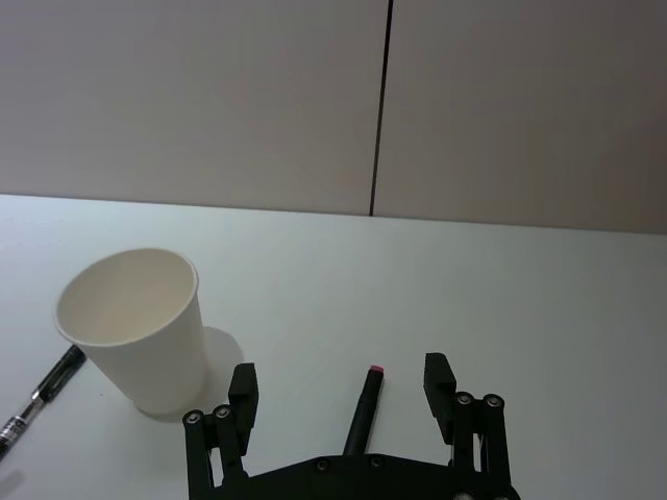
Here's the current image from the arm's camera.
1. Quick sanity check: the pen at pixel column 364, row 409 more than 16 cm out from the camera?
Yes
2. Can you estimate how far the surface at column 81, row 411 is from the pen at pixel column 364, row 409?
24.2 cm
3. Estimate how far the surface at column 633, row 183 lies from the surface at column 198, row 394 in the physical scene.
50.3 cm
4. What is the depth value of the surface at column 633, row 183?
45.1 cm
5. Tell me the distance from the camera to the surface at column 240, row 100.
43.4 cm
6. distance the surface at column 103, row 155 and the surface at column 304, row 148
24.7 cm
